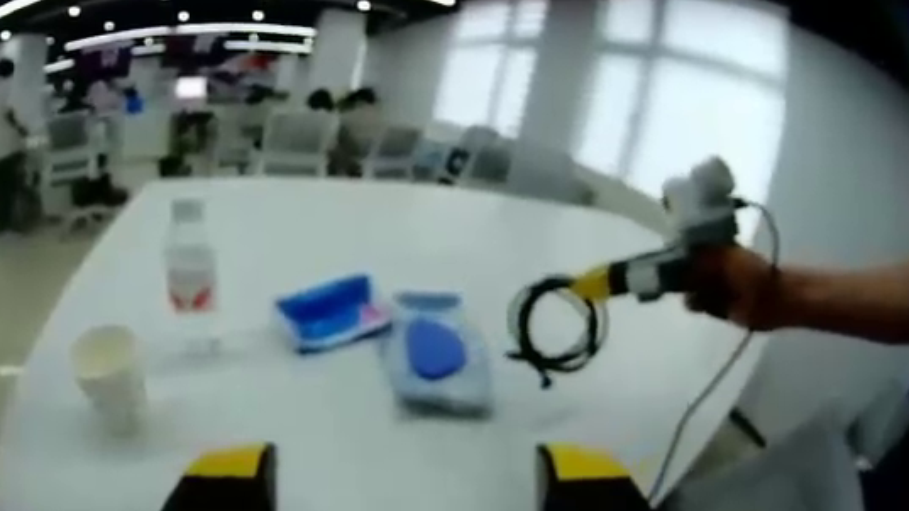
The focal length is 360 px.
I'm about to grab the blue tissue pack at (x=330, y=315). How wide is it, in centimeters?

It measures about 7.7 cm.

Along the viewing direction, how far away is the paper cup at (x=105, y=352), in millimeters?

The paper cup at (x=105, y=352) sits about 227 mm away.

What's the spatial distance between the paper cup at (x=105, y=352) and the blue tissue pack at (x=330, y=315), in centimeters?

27.2 cm or so.

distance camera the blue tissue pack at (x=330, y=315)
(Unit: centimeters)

I'd estimate 44.2 cm.

